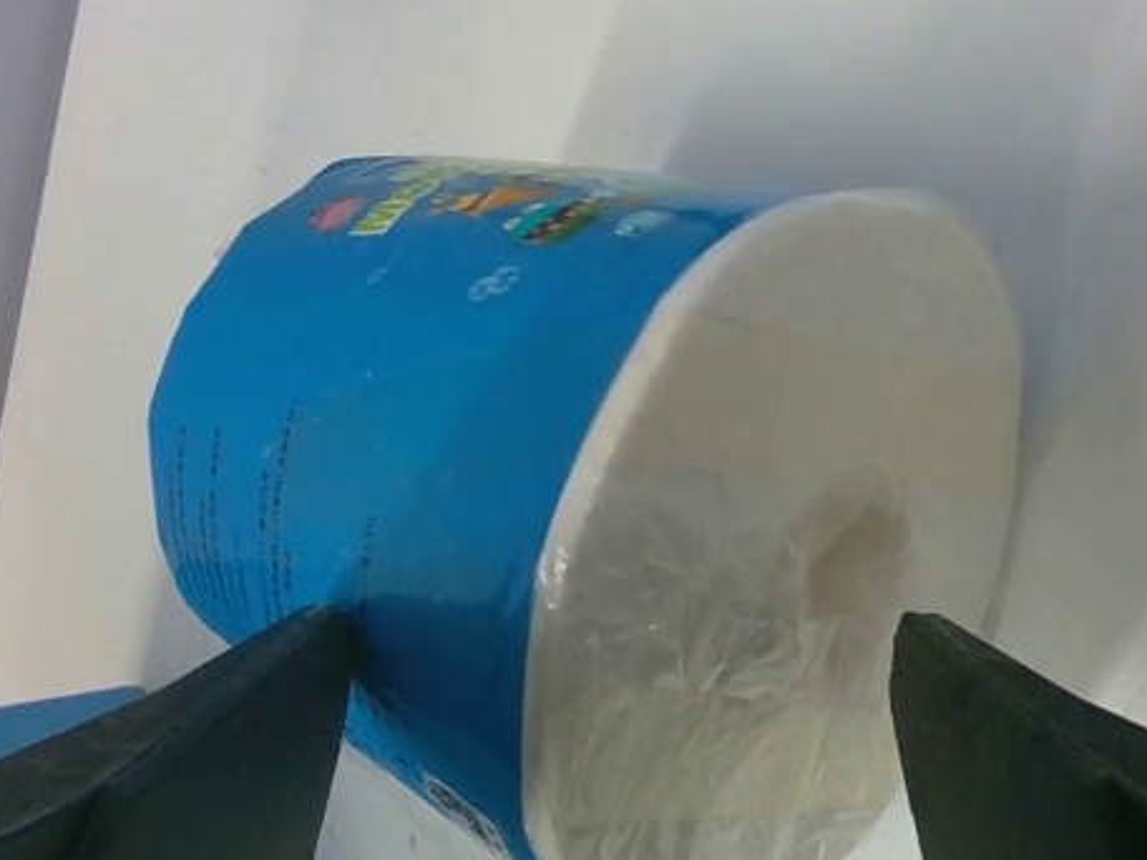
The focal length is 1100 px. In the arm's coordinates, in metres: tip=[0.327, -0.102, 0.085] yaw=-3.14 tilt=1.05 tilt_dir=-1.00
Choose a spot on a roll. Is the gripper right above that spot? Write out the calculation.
Roll: at (584, 416)
Going straight down, the gripper lands at: (618, 629)
Error right in the image: about 0.019 m (measured in the arm's xy plane; from this camera angle, the point appears left of the landing spot)
Error up in the image: about 0.028 m
Image right, in the arm's axes = (cos(yaw), sin(yaw)) = (cos(-3.14), sin(-3.14)) = (-1.000, -0.002)
Image up, in the arm's axes = (-sin(yaw), cos(yaw)) = (0.002, -1.000)
Move = error right * image right + error up * image up = 0.019 * (-1.000, -0.002) + 0.028 * (0.002, -1.000) = (-0.019, -0.028) m
New position = tip + move = (0.327, -0.102) + (-0.019, -0.028) = (0.308, -0.130) m
Distance to move = sqrt((-0.019)^2 + (-0.028)^2) = 0.034 m
Lined up (within 0.02 m)? 0.034 >= 0.02, so no
